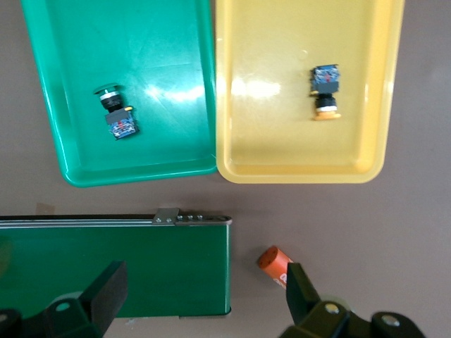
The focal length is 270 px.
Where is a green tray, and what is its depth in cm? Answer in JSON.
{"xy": [85, 57], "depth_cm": 40.4}
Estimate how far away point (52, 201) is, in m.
0.446
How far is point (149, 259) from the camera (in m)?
0.399
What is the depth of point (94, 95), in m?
0.416
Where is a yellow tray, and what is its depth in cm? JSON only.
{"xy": [282, 141], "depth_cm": 44.2}
